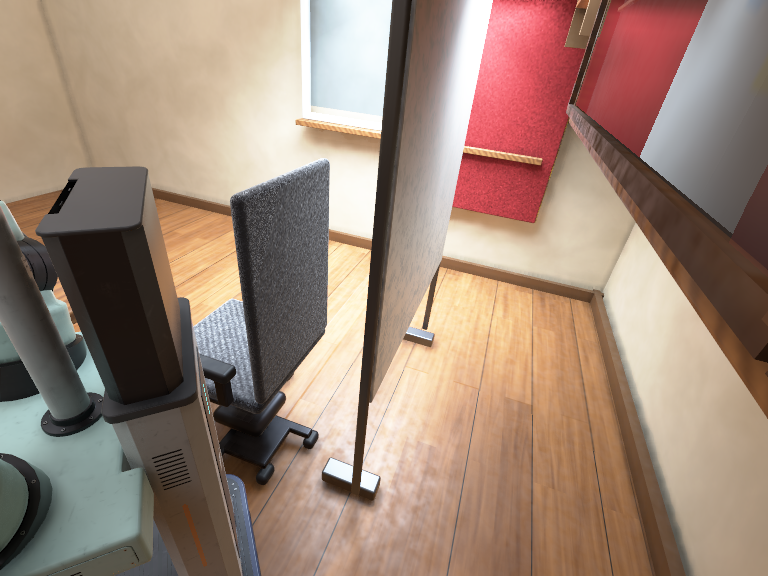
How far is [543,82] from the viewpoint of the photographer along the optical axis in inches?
90.75

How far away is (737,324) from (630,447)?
1.98 meters

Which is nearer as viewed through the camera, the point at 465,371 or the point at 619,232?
the point at 465,371

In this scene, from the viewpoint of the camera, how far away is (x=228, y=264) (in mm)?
2908

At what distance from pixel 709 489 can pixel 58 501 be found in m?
1.80

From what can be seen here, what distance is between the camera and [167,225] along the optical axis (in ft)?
11.12

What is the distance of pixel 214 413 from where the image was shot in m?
1.61

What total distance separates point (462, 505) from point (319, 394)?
32.52 inches

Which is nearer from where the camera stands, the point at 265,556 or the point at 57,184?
the point at 265,556

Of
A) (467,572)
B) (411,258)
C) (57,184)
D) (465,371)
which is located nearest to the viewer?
(411,258)

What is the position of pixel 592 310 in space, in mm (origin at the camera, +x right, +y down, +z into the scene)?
(1565, 169, 2819)

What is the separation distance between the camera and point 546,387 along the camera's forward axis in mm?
2097

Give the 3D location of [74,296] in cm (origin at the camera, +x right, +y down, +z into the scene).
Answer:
(-36.8, 1.0, 44.6)

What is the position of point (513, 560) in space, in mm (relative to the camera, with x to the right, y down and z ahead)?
(463, 975, 1344)

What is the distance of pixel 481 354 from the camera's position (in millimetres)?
2284

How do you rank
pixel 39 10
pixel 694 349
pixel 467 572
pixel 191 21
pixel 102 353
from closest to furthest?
pixel 102 353 < pixel 467 572 < pixel 694 349 < pixel 191 21 < pixel 39 10

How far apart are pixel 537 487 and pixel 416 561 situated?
0.61m

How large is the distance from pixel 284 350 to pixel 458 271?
2.15 m

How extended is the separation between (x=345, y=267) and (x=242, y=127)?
1554mm

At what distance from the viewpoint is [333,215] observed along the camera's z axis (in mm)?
3389

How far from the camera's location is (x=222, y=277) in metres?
2.74

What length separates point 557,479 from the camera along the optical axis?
1628 mm

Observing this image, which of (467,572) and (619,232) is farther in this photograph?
(619,232)
